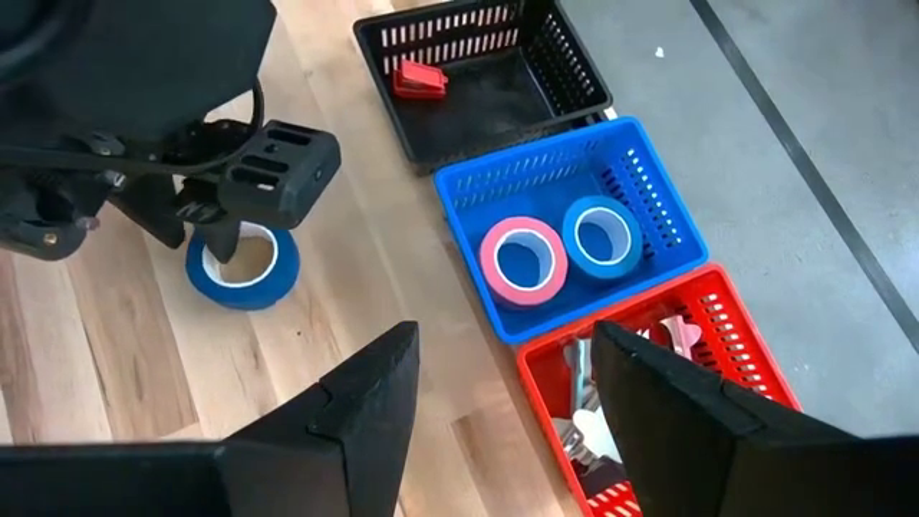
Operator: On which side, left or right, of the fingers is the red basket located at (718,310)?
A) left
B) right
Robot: B
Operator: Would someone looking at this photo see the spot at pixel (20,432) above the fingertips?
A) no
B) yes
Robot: A
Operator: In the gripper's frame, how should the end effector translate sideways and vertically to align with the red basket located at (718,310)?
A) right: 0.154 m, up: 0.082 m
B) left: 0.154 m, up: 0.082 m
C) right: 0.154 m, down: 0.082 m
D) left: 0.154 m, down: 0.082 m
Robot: C
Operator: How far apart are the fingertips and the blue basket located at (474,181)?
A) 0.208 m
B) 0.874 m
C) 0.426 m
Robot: A
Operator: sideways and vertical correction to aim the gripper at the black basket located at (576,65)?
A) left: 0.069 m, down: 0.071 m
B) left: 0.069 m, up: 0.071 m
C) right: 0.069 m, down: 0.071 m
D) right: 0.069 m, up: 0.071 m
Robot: D
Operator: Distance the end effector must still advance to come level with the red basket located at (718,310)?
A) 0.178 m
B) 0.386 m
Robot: A
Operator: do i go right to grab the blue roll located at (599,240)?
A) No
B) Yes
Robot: B
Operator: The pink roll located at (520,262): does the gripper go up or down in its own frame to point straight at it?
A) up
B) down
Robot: B
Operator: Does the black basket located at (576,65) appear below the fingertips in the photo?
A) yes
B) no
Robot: B
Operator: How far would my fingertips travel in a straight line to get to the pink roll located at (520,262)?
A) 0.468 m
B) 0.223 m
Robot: B
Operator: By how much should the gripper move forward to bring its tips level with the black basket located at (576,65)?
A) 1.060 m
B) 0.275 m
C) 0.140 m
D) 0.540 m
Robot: B
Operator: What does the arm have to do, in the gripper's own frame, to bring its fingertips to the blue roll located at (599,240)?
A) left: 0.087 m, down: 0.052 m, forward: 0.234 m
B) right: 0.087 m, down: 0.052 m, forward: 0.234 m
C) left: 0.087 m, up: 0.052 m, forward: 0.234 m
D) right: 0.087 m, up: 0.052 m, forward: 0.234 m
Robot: B
